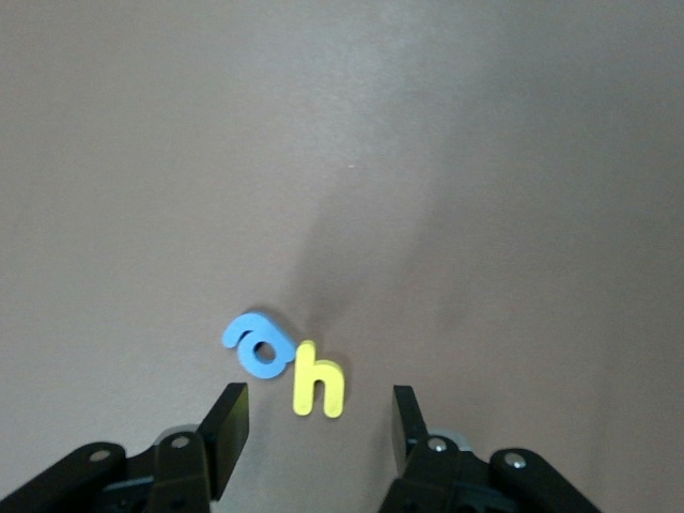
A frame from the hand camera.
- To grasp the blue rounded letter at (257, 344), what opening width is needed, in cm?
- 3 cm
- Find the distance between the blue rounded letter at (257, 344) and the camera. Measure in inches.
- 8 in
